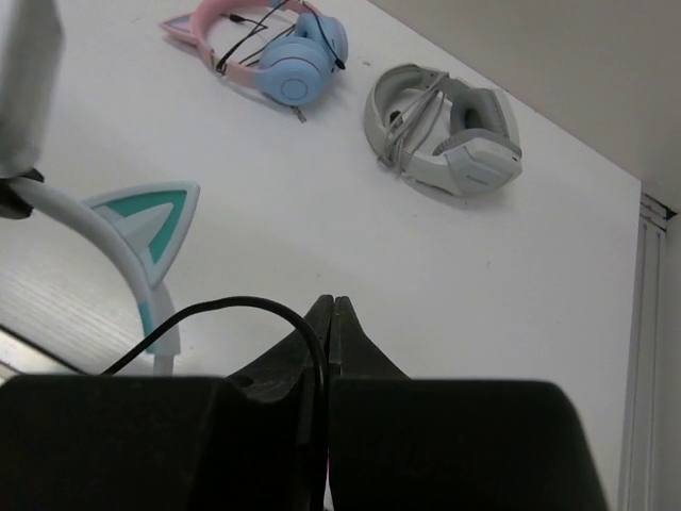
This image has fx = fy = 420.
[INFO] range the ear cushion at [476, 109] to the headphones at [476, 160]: 106 millimetres
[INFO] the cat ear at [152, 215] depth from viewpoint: 193 millimetres
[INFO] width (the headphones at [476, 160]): 213 millimetres
